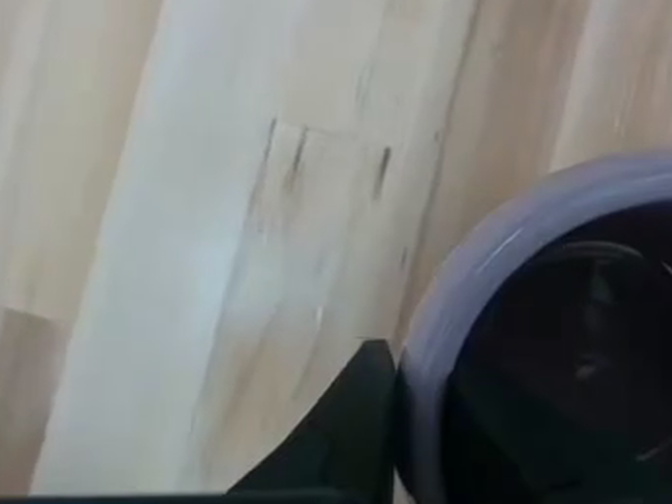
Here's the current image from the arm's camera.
**Question:** What distance separates the surface at x=653, y=281 from the camera?
**Answer:** It's roughly 5.9 inches from the lens.

**Question:** Find the real distance, not the image one, between the surface at x=532, y=32 and the surface at x=417, y=390.
**Answer:** Looks like 5.8 inches.

**Question:** Straight-line distance, the surface at x=653, y=281 to the surface at x=355, y=187?
**Answer:** They're about 3.5 inches apart.

**Question:** Check whether the distance from the camera to the surface at x=532, y=32 exceeds 10 inches. Reply YES or NO.
**Answer:** NO.

**Question:** Please determine how far apart the surface at x=34, y=300 and the surface at x=252, y=226 are.
**Answer:** Best guess: 2.9 inches.

**Question:** The surface at x=252, y=226 — depth?
**Answer:** Close to 7.8 inches.

**Question:** What is the depth value of the surface at x=417, y=390?
**Answer:** Its depth is about 3.6 inches.

**Question:** what is distance of the surface at x=238, y=119 to the camera
**Answer:** The surface at x=238, y=119 sits about 7.9 inches away.

